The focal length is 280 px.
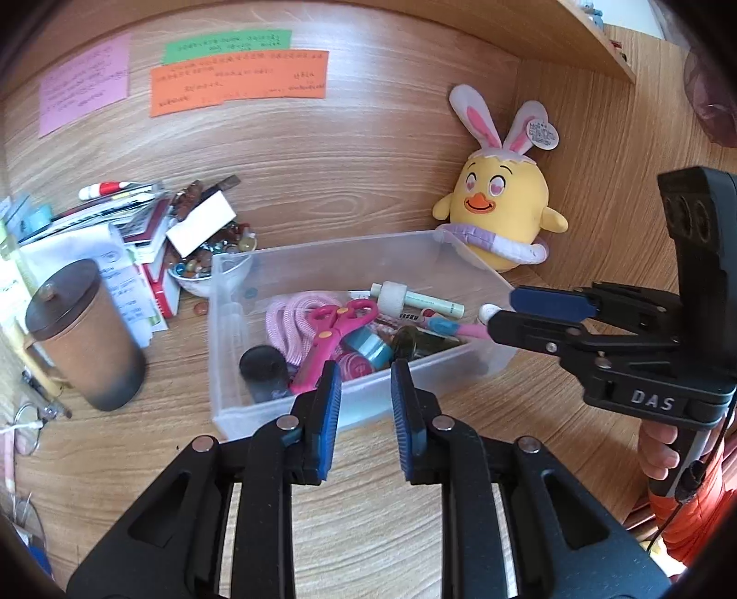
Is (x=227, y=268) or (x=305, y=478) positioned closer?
(x=305, y=478)

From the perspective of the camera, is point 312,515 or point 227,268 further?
point 227,268

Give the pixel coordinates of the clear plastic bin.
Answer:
(369, 401)

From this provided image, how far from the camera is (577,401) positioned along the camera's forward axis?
0.755 feet

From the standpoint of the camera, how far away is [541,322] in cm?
12.4

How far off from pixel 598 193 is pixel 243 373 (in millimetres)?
447

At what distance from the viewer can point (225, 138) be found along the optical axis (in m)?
0.258

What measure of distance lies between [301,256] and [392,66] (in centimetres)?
27.3

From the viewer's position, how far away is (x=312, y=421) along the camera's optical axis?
7.9cm

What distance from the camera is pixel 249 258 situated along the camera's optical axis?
24.5 cm

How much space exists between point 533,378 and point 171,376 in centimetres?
36.2

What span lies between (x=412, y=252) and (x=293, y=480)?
286 millimetres

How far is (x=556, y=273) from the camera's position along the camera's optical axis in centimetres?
37.8

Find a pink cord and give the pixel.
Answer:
(295, 318)

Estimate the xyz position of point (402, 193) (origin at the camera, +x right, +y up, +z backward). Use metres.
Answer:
(0.051, 0.160, -0.408)

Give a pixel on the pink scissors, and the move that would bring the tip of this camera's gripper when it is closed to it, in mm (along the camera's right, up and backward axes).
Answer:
(334, 334), offset (-24, 9, -66)

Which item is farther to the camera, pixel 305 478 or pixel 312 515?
pixel 312 515

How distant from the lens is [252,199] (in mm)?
320

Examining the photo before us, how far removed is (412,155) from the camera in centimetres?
37.3

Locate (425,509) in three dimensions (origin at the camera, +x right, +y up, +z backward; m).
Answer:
(0.040, -0.149, -0.157)
